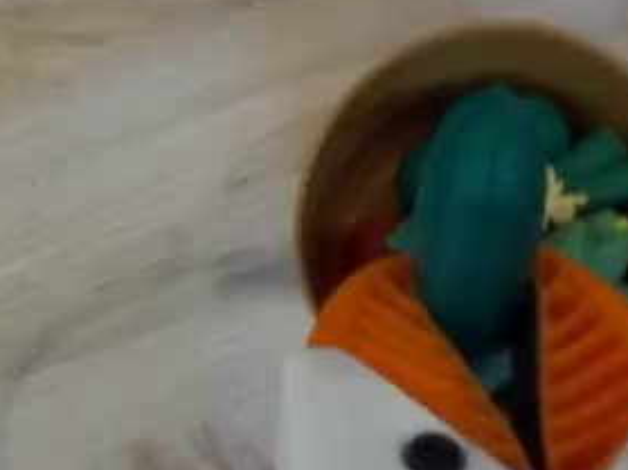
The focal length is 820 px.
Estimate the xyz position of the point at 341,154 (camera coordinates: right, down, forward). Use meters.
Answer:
(0.011, -0.035, 0.359)

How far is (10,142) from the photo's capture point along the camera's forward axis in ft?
1.391

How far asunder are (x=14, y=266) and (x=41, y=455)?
0.096 meters

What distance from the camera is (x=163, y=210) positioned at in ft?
1.344

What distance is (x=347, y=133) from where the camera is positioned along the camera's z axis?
0.354m

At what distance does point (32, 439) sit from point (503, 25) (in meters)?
0.278

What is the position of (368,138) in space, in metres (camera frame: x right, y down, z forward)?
(0.023, -0.042, 0.367)

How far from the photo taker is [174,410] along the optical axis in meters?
0.382

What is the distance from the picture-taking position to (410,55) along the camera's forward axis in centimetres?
33.0

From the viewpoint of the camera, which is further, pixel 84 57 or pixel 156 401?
pixel 84 57

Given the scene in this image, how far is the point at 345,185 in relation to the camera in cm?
37.2

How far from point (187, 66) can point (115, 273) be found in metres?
0.115

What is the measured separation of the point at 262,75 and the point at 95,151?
0.310 ft

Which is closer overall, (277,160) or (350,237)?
(350,237)

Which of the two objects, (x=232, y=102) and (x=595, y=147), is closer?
(x=595, y=147)

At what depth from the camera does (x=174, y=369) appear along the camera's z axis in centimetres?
38.7

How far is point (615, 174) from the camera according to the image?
320mm

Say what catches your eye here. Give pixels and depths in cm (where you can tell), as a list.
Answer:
- vegetable (473, 221)
- bucket (332, 156): 35.0 cm
